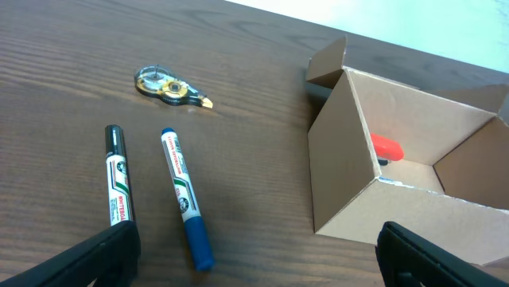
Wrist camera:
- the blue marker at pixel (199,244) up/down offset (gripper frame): down: 83 millimeters
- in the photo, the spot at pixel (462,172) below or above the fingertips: above
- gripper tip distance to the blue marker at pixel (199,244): 118 millimeters
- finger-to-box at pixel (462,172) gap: 337 millimeters
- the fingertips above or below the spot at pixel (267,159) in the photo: below
